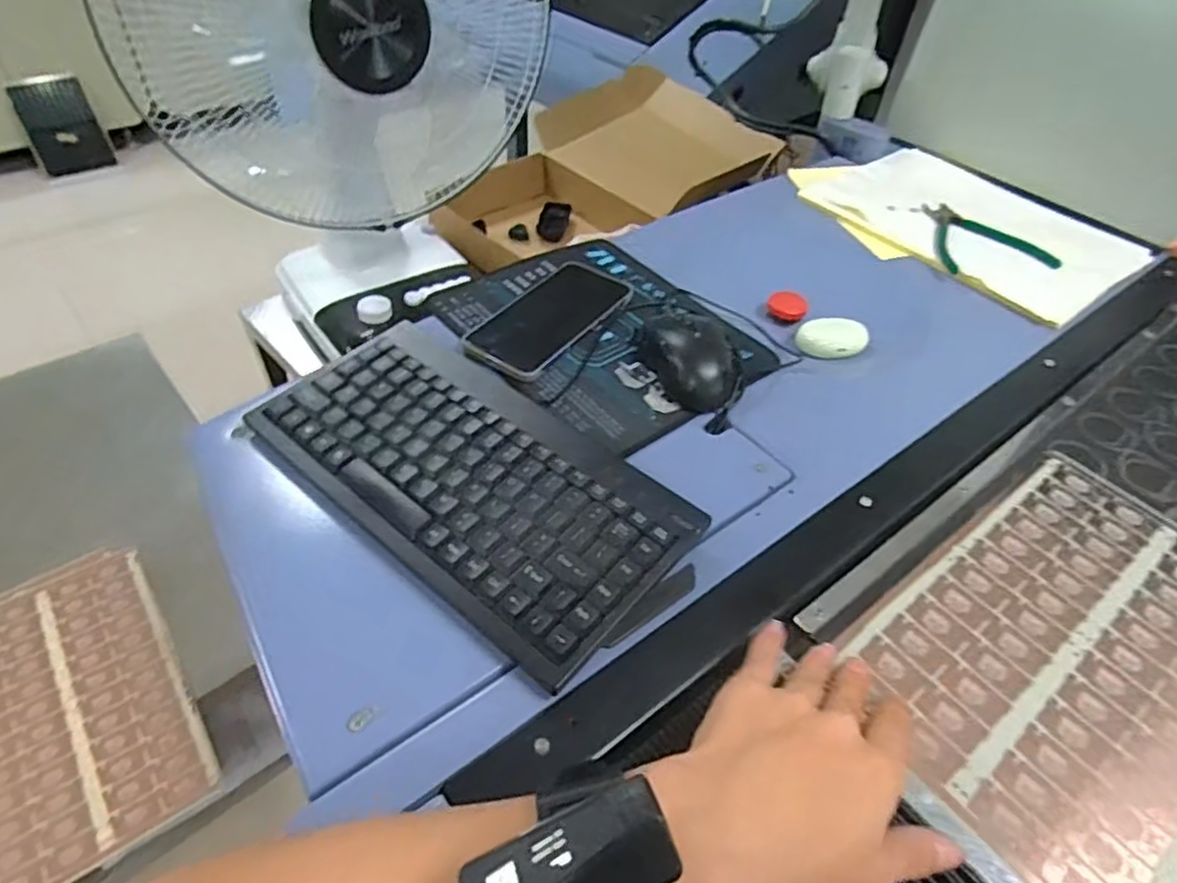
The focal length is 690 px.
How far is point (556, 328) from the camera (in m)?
0.587
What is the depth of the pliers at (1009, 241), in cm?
74.2
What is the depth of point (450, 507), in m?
0.447
